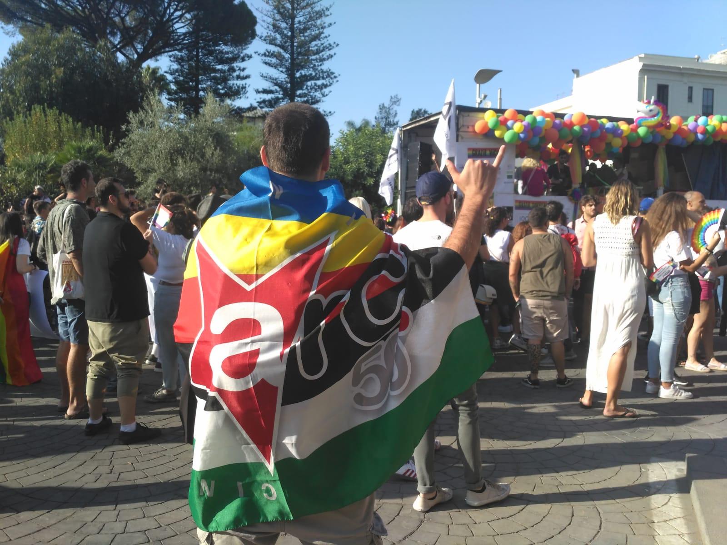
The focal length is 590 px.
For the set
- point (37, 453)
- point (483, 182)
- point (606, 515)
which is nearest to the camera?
point (483, 182)

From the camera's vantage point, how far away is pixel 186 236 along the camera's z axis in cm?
566

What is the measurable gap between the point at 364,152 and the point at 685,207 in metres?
22.9

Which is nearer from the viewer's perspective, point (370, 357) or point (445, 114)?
point (370, 357)

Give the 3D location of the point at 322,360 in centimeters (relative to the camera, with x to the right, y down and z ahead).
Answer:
(-10, 22, 150)

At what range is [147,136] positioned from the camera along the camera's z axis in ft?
94.5

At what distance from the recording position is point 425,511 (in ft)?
11.6

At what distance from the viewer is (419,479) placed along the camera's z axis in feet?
11.7

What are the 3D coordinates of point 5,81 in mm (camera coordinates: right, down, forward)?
(-20243, -10821, 33219)

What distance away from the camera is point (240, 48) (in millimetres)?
38844

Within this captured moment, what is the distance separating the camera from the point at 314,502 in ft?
4.99

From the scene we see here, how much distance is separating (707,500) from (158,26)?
4100cm

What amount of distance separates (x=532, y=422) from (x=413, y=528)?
2.14 m

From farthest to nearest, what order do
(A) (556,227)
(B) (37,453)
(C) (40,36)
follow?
(C) (40,36) > (A) (556,227) > (B) (37,453)

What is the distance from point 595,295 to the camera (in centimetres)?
532

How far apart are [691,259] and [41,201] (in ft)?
27.0

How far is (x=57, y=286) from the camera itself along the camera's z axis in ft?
16.8

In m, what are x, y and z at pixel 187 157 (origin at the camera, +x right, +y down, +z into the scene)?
(-8.54, -5.60, 28.59)

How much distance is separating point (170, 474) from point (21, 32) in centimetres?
4052

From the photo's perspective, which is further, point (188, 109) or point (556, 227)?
point (188, 109)

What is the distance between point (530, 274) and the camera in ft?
20.0

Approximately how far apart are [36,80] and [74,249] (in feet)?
111

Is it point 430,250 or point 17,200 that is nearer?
point 430,250
